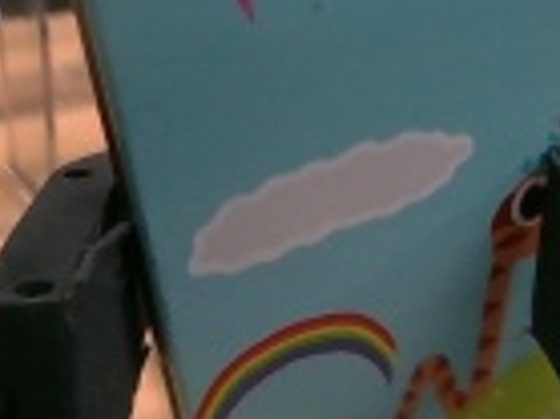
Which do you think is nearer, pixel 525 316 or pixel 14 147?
pixel 525 316

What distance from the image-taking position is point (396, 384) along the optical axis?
9.8 centimetres

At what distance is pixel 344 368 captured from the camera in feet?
0.306

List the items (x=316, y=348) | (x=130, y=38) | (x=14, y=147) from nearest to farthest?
(x=130, y=38) < (x=316, y=348) < (x=14, y=147)

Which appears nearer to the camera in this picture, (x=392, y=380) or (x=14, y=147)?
(x=392, y=380)

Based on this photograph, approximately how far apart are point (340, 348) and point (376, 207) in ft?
0.054

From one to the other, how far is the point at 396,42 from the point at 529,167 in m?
0.025

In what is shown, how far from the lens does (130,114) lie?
69 mm

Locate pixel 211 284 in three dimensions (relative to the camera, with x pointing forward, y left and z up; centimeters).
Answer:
(8.0, 0.6, -0.7)

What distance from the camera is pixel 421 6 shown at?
77 mm

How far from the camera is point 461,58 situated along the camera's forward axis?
0.082 m

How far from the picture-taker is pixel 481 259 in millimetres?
95

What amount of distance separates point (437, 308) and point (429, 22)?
3.3 cm

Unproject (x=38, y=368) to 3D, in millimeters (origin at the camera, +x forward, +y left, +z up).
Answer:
(69, 19, -13)

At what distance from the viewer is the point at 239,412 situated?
0.294 feet

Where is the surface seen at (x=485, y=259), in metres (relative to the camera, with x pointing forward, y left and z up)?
(0.096, -0.022, -0.005)

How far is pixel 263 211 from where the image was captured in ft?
0.259

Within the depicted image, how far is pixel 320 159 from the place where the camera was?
0.259ft

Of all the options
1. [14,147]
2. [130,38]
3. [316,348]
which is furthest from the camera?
[14,147]

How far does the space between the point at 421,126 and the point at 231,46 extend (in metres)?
0.022

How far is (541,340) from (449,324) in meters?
0.010

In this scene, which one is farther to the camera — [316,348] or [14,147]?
[14,147]

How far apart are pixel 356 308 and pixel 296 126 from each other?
0.023 m
